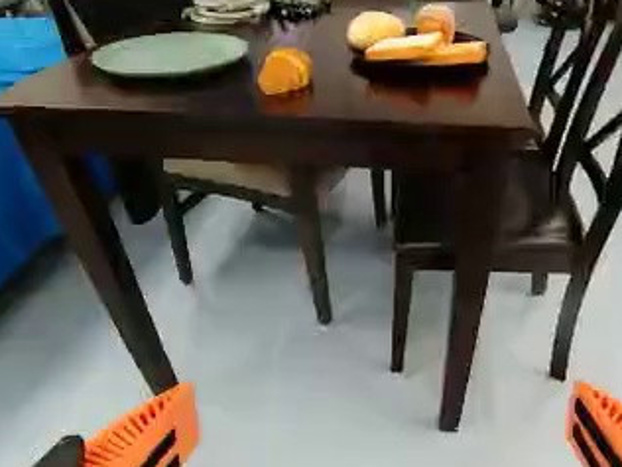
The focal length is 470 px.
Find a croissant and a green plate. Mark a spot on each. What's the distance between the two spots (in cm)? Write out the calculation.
Croissant: at (284, 71), depth ≈ 69.2 cm
Green plate: at (168, 52), depth ≈ 83.9 cm
Offset across the image ≈ 26.1 cm
Depth offset = 83.9 - 69.2 = 14.7 cm
Distance = √(offset across the image² + depth offset²) = √(26.1² + 14.7²) = 30.0 cm
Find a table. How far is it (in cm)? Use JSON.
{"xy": [184, 95], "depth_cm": 68.9}
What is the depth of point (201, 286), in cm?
144.4
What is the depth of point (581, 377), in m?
1.216
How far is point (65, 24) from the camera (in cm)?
90.6
